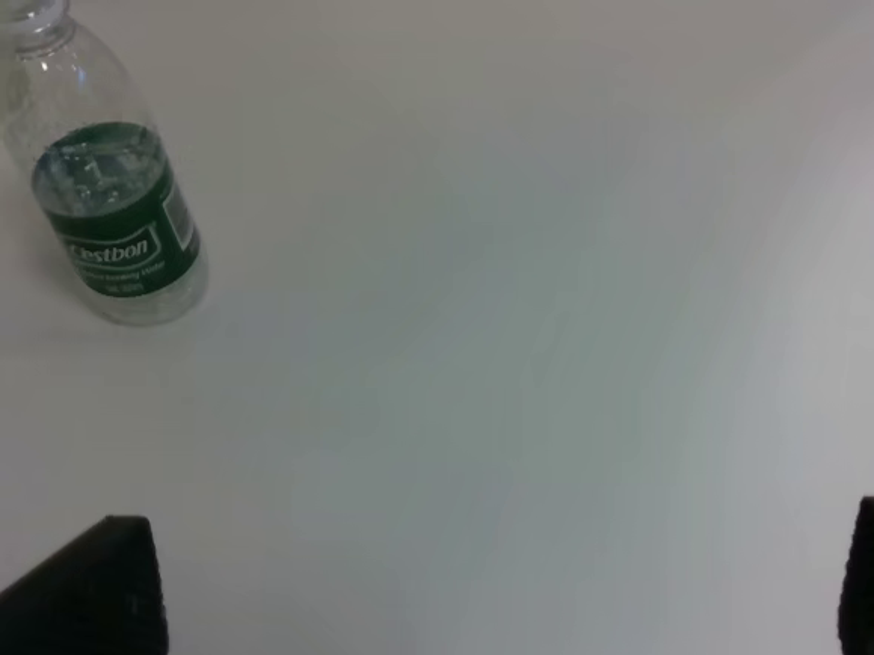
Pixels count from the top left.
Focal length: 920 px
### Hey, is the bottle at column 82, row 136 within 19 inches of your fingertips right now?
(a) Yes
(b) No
a

